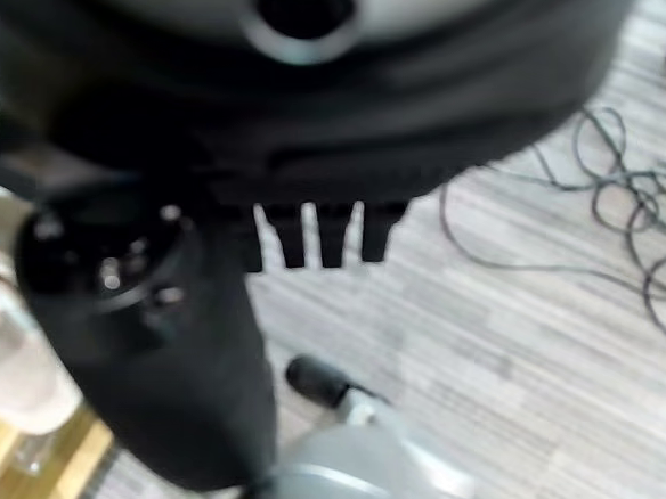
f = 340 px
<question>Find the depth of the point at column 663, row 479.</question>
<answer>0.498 m</answer>
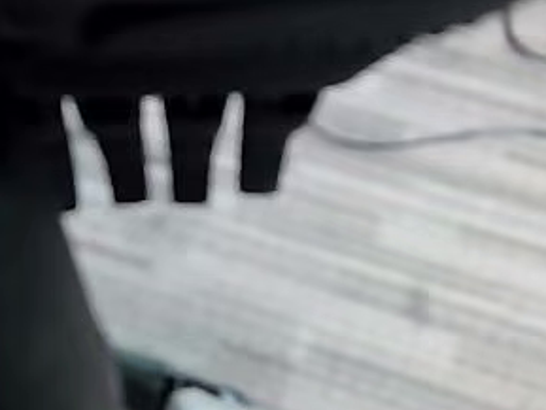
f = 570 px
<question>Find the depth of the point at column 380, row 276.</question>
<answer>0.599 m</answer>
